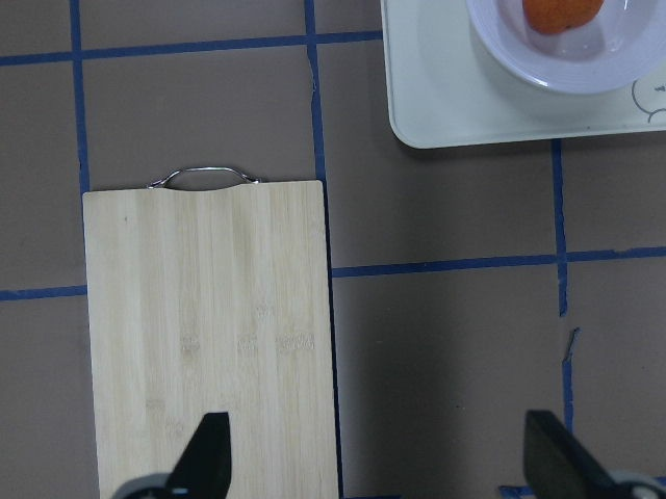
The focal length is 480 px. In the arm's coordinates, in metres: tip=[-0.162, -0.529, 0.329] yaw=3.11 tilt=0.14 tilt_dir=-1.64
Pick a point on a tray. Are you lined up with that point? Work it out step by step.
Tray: pixel (452, 94)
Going straight down, the gripper lands at: (349, 314)
Offset right in the picture: about 0.109 m
Offset up in the picture: about 0.223 m
Picture right, in the arm's axes = (cos(yaw), sin(yaw)) = (cos(3.11), sin(3.11)) = (-1.000, 0.032)
Picture up, in the arm's axes = (-sin(yaw), cos(yaw)) = (-0.032, -1.000)
Move = offset right * picture right + offset up * picture up = 0.109 * (-1.000, 0.032) + 0.223 * (-0.032, -1.000) = (-0.116, -0.220) m
New position = tip + move = (-0.162, -0.529) + (-0.116, -0.220) = (-0.278, -0.749) m
Distance to move = sqrt((-0.116)^2 + (-0.220)^2) = 0.249 m
Lined up (within 0.02 m)? 0.249 >= 0.02, so no
